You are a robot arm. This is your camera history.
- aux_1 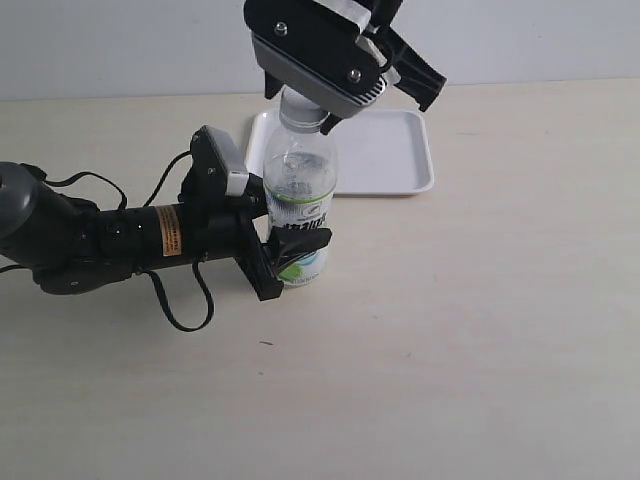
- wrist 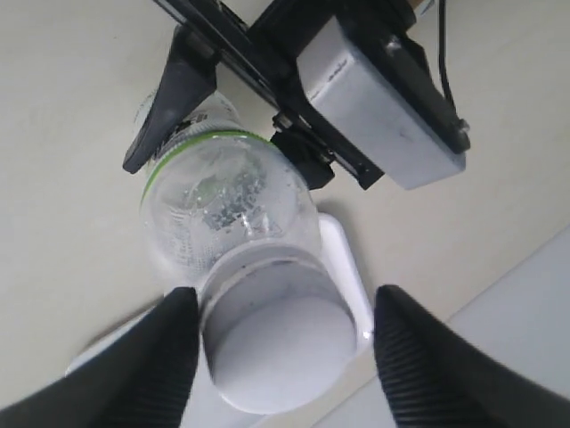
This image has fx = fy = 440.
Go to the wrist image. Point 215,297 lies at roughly 11.3 cm from the camera.
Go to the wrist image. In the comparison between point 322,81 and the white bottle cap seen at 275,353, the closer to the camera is the white bottle cap seen at 275,353.
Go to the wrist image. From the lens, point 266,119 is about 33.5 cm away.
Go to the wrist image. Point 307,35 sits 19.1 cm from the camera.
